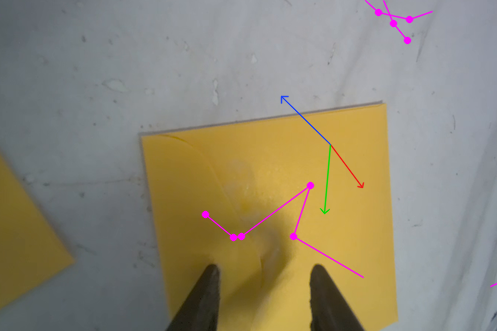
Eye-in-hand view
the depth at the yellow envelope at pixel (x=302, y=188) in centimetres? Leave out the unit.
11.1
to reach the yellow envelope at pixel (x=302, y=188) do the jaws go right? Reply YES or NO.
YES
